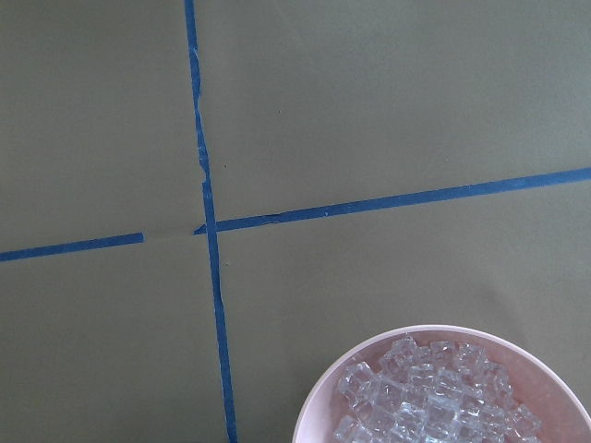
Which of the two, the spot at (387, 386) or the spot at (308, 220), is further from the camera? Answer: the spot at (308, 220)
Assess if the spot at (13, 426) is at a larger distance from the camera than the spot at (537, 137). Answer: yes
What's the range from the camera to the spot at (273, 117), in millimetres? No need to be exact. Answer: 413 mm
